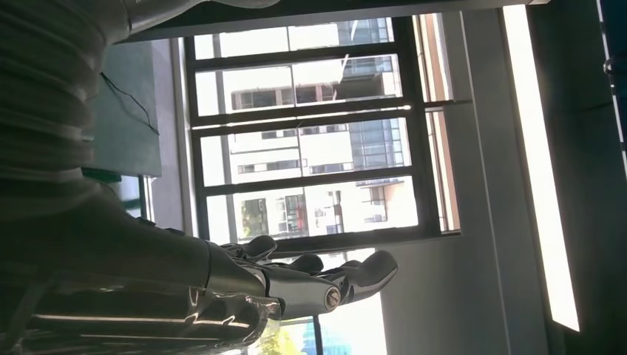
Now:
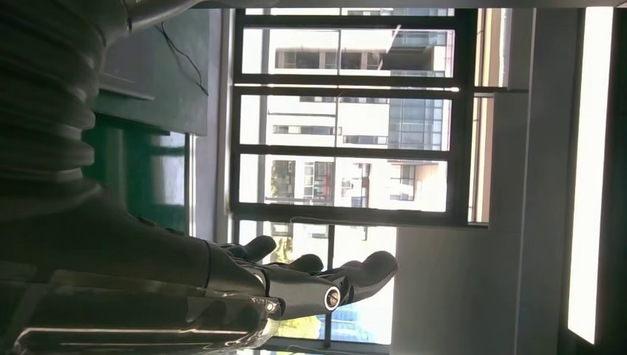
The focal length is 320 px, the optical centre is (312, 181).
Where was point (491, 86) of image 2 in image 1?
[439, 100]
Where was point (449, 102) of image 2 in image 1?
[403, 120]
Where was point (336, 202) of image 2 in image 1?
[312, 232]
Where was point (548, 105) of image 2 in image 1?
[493, 112]
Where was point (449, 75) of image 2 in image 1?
[400, 95]
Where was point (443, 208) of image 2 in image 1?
[415, 222]
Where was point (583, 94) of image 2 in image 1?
[520, 96]
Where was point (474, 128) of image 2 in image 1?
[430, 142]
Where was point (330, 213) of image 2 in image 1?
[307, 244]
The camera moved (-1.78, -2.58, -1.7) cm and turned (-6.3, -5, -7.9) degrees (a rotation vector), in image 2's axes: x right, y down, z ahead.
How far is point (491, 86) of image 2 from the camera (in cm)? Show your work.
In image 1: (439, 100)
Lens distortion: small
Without the rotation = (439, 100) rotated by (6.3, 5, 7.9) degrees = (491, 79)
Parallax in y = 79 - 86 = -7 px, too small to triangulate
Estimated depth ≈ 190.6 cm
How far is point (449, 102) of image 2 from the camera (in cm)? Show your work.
In image 1: (403, 120)
Lens distortion: small
Without the rotation = (403, 120) rotated by (6.3, 5, 7.9) degrees = (447, 96)
Parallax in y = 96 - 102 = -6 px, too small to triangulate
Estimated depth ≈ 195.6 cm
